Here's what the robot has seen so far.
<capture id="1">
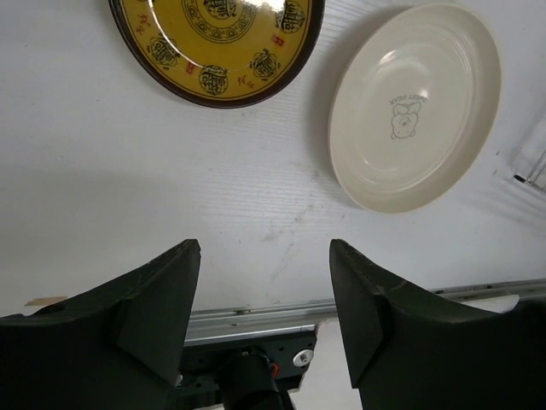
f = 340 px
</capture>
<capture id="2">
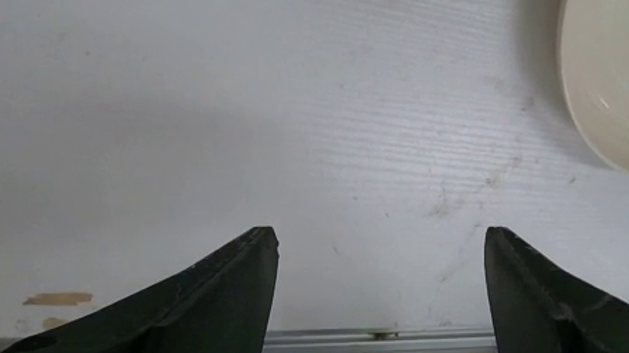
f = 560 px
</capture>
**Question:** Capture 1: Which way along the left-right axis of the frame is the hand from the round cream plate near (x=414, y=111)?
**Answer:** left

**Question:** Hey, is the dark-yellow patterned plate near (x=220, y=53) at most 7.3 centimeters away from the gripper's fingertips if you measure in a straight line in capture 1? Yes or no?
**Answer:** no

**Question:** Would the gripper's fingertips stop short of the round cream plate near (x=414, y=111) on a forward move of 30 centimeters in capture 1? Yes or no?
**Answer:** no

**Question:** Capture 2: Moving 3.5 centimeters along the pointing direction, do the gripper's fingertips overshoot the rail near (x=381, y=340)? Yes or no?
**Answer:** no

